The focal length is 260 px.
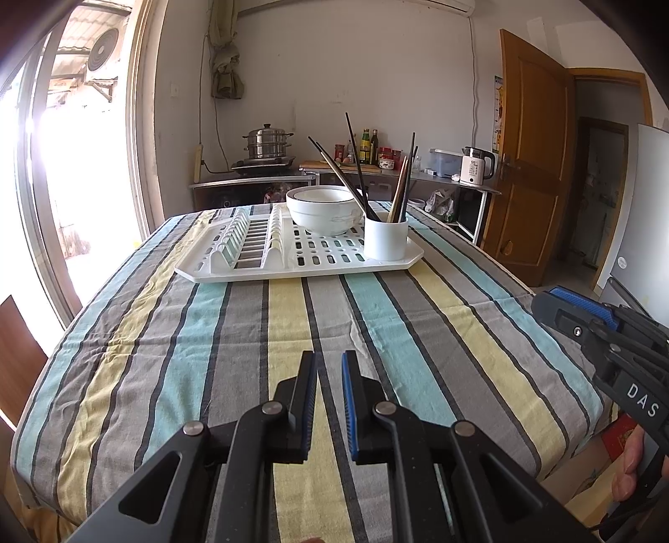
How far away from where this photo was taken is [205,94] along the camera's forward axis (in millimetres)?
1098

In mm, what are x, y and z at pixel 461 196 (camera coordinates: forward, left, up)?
(1601, -941, 691)

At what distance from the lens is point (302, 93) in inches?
53.30

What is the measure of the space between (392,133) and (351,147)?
12.11 inches

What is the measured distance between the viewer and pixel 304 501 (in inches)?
4.87

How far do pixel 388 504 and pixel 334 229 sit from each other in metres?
0.417

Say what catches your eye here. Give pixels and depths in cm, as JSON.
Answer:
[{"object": "white electric kettle", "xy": [474, 165], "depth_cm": 117.9}, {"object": "white bowl", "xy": [324, 208], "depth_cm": 41.2}, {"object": "white cylindrical utensil holder", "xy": [385, 238], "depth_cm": 36.4}, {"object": "steel steamer pot", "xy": [267, 139], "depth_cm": 127.1}, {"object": "white dish-drying rack", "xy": [234, 274], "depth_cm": 33.4}, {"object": "wooden door", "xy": [531, 158], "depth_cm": 115.4}]

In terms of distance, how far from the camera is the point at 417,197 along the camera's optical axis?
1730 mm

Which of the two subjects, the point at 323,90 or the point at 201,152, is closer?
the point at 201,152

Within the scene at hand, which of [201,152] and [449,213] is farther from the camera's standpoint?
[449,213]

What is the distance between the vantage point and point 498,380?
0.206 metres

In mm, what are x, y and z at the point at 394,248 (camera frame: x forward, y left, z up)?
(373, -95, 65)

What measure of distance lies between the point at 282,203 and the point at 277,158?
2.709ft

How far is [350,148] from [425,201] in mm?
665

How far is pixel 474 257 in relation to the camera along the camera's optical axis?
0.445 m

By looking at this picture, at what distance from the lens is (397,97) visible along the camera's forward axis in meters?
1.345

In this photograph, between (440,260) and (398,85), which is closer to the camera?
(440,260)

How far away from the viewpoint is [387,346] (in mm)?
249
